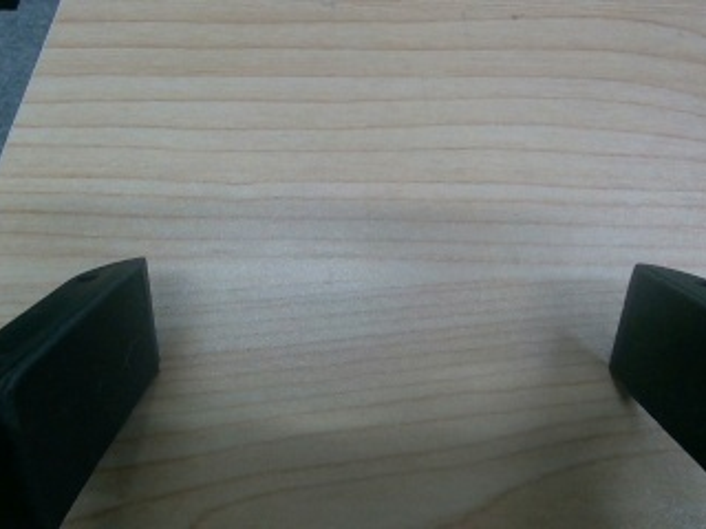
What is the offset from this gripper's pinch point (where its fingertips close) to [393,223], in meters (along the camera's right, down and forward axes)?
(0.003, -0.017, 0.002)

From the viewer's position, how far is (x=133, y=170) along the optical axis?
12.1 centimetres

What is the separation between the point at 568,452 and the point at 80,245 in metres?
0.12

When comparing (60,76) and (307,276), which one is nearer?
(307,276)

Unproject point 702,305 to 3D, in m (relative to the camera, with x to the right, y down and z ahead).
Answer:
(0.051, 0.006, 0.071)

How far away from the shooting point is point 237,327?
10.5 cm

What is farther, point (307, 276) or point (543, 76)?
point (543, 76)

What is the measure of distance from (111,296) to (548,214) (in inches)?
3.82

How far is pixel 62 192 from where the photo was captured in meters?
0.12

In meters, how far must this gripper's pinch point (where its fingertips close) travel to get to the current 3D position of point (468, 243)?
0.02

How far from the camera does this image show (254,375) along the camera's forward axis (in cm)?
10.1

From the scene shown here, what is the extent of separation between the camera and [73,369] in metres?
0.06

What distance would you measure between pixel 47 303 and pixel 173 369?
0.04m

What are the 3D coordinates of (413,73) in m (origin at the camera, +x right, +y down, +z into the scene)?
(0.017, -0.054, 0.135)

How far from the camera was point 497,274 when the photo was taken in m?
0.11

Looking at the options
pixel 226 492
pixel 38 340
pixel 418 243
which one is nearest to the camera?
pixel 38 340

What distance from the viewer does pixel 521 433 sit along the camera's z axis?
0.319ft

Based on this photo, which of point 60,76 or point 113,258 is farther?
point 60,76

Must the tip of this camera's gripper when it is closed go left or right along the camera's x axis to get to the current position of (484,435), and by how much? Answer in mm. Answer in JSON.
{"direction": "right", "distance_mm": 20}

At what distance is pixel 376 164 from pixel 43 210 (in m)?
0.08

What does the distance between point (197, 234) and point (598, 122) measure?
0.11 m

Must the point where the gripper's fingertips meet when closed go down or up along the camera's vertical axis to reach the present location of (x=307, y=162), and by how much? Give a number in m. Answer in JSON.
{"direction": "up", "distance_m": 0.034}

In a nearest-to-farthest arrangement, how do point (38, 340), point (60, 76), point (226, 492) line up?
1. point (38, 340)
2. point (226, 492)
3. point (60, 76)

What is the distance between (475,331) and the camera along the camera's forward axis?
0.10 meters

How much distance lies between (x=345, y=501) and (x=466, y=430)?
28mm

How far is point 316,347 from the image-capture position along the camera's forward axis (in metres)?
0.10

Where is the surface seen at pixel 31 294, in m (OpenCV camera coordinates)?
(-0.074, 0.007, 0.107)
